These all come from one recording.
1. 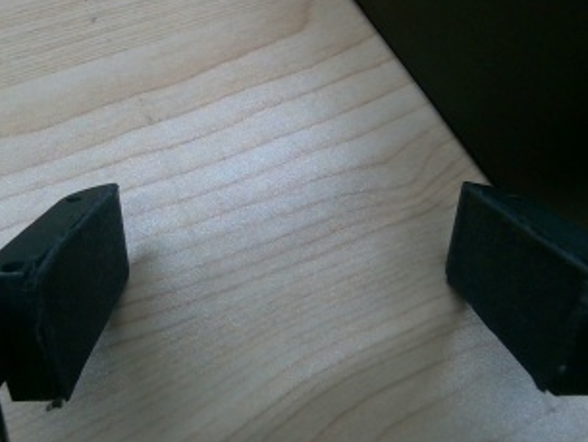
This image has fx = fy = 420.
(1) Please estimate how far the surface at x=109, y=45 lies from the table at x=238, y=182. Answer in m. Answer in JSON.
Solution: {"estimate_m": 0.064}
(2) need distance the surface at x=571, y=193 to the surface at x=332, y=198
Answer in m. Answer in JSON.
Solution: {"estimate_m": 0.053}
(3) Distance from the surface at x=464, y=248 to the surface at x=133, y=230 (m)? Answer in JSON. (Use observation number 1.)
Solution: {"estimate_m": 0.076}
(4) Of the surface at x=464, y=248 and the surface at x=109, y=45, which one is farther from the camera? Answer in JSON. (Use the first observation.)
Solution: {"estimate": "surface at x=109, y=45"}
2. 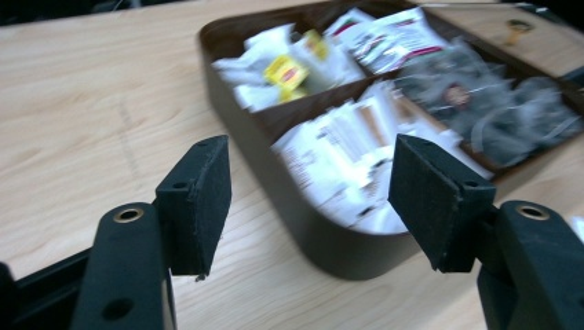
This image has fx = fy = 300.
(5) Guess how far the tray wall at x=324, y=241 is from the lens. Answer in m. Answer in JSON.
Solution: {"estimate_m": 0.166}
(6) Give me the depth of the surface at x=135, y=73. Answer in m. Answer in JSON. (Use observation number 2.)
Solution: {"estimate_m": 0.323}
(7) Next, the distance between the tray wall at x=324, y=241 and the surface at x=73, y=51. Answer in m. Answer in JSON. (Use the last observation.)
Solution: {"estimate_m": 0.368}
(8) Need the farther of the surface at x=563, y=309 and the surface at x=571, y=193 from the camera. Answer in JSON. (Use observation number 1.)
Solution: {"estimate": "surface at x=571, y=193"}
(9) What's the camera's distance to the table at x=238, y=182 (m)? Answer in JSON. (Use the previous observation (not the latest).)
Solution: {"estimate_m": 0.111}
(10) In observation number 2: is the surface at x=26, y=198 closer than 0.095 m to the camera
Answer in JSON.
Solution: {"estimate": false}
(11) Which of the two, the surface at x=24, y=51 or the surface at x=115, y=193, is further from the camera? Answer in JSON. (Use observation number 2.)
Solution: {"estimate": "surface at x=24, y=51"}
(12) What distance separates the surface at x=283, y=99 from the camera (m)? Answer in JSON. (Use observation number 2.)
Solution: {"estimate_m": 0.242}
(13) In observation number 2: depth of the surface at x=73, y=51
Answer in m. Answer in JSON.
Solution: {"estimate_m": 0.343}
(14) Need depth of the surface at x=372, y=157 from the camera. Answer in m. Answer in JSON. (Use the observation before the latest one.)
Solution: {"estimate_m": 0.117}
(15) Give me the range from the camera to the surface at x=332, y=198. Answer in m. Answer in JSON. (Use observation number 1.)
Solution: {"estimate_m": 0.111}
